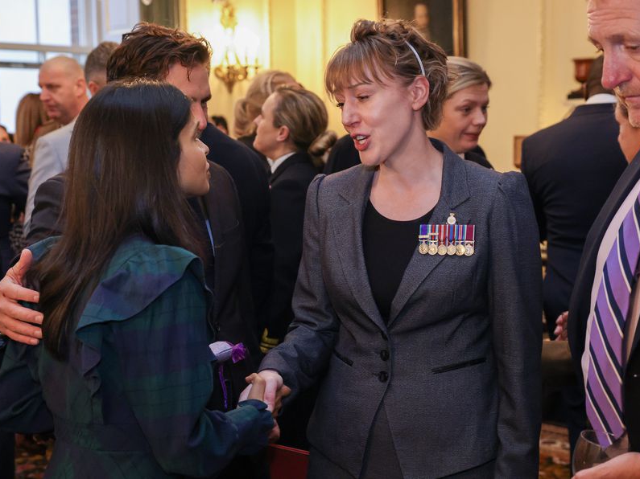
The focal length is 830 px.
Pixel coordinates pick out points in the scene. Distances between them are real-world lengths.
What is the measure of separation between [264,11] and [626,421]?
347 inches

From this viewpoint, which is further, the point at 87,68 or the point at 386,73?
the point at 87,68

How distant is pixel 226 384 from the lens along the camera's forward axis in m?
2.36

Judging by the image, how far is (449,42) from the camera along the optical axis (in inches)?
338

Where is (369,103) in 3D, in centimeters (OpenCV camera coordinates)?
(13, -36, 220)

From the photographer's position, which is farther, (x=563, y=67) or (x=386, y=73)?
(x=563, y=67)

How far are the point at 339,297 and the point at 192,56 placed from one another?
96 centimetres

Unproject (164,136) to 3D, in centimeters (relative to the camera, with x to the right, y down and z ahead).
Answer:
(-33, -22, 176)

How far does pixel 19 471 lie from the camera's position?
4925 mm

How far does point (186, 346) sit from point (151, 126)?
1.54ft

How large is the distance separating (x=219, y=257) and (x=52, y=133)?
1779mm

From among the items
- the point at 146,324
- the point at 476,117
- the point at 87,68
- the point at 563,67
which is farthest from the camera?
the point at 563,67

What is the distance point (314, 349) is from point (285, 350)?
0.08 m

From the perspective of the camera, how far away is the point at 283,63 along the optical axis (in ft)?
33.0

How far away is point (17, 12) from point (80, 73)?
16.5 ft

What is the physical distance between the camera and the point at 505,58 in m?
8.29

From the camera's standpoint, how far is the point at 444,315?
6.72 ft

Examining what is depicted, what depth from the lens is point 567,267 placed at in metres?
3.60

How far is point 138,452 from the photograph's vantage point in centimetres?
171

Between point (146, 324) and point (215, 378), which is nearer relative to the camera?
point (146, 324)

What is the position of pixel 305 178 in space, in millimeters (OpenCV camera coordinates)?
(-69, -294, 3980)

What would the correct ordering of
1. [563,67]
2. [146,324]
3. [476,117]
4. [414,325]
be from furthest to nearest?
[563,67] → [476,117] → [414,325] → [146,324]

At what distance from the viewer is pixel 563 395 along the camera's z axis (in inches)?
121
